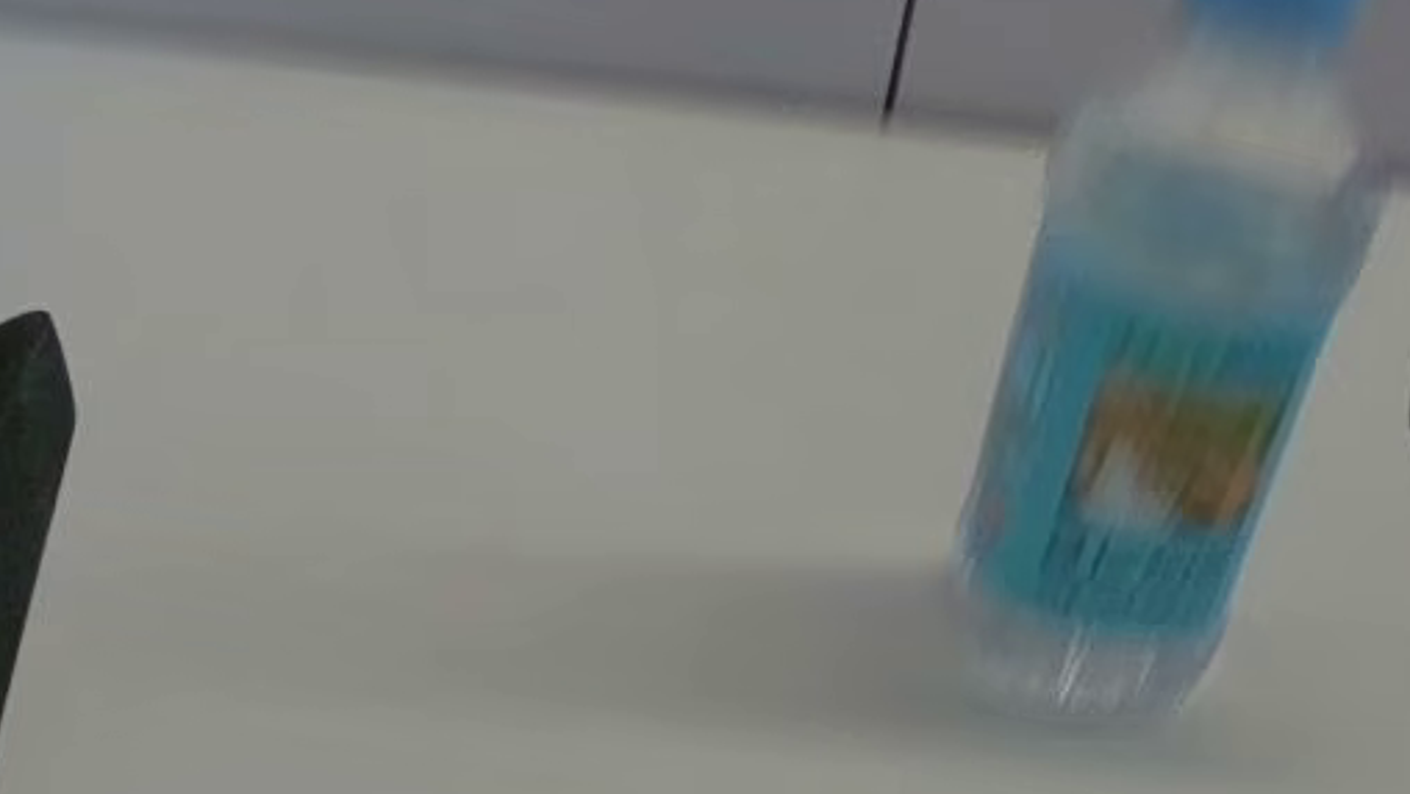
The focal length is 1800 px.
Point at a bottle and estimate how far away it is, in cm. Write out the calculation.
Position in the image: (1217, 192)
Endpoints: (1027, 277), (1318, 347)
Apparent size = √((1318 − 1027)² + (347 − 277)²) = 299 px
Physical size ≈ 5.8 cm
Distance = focal length × physical size / apparent size = 1800 × 5.8 / 299 = 34.9 cm
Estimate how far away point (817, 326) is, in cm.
54.2
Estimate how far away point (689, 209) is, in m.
0.600
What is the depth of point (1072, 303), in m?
0.360
